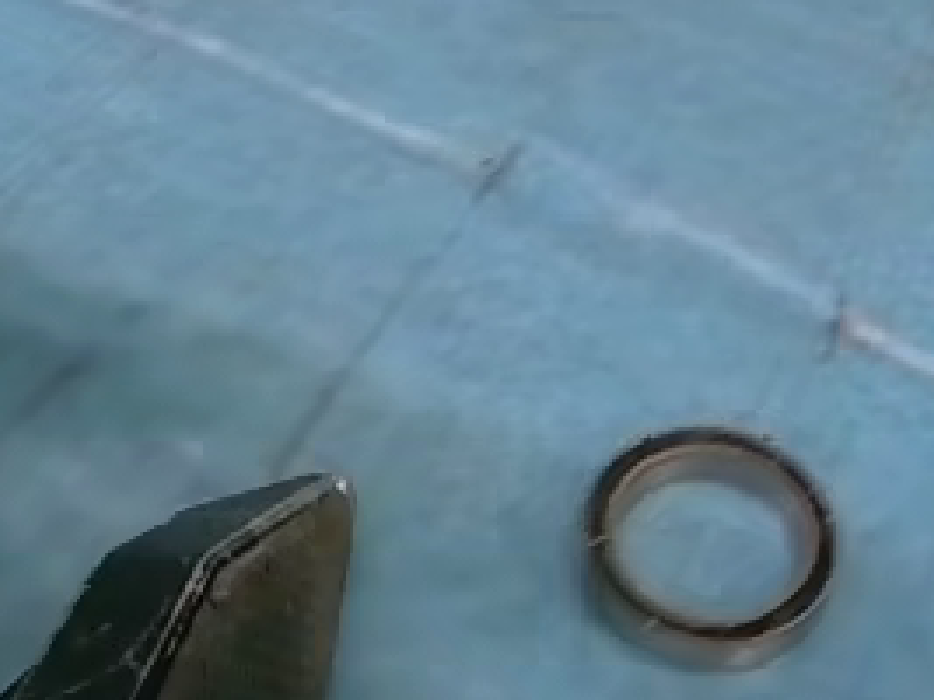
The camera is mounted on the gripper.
A grasp on the round grey metal disc assembly at pixel (746, 463) requires a jaw opening of about 1.9 cm.
The estimated depth of the round grey metal disc assembly at pixel (746, 463) from the camera is 11.2 cm.
